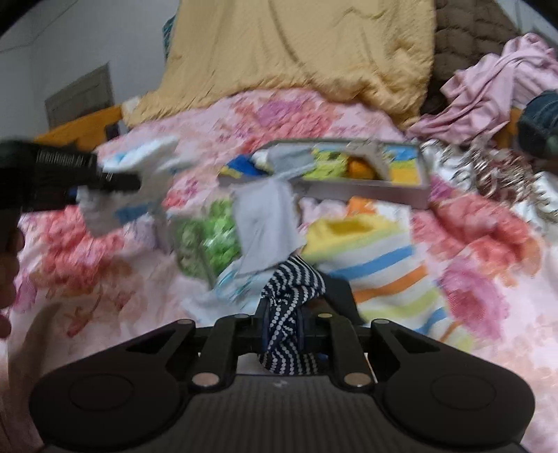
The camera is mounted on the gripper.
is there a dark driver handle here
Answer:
no
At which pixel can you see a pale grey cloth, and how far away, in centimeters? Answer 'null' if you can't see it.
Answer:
<265, 223>, 24.1cm
